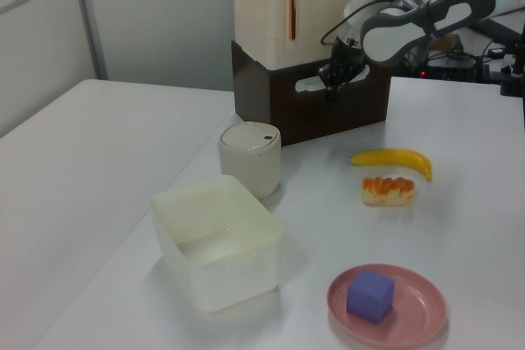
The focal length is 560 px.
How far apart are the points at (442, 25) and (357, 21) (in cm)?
22.1
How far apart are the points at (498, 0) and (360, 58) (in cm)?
36.2
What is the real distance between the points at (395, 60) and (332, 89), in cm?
29.9
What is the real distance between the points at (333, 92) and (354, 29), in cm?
22.0
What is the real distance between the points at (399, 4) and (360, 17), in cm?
9.3
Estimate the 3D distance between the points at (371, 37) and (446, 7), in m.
0.146
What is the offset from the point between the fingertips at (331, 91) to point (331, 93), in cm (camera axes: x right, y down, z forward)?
-0.2, 0.7, -1.1
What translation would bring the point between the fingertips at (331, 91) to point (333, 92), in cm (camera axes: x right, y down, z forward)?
0.5, 0.5, -1.3
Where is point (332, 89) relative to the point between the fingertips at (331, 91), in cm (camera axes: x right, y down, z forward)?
0.0, 0.1, -2.3
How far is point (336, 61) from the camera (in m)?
1.286
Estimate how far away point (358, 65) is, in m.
1.339
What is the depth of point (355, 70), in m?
1.346
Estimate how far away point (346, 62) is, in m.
1.267
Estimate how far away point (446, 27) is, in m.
0.992
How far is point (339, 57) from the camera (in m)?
1.269
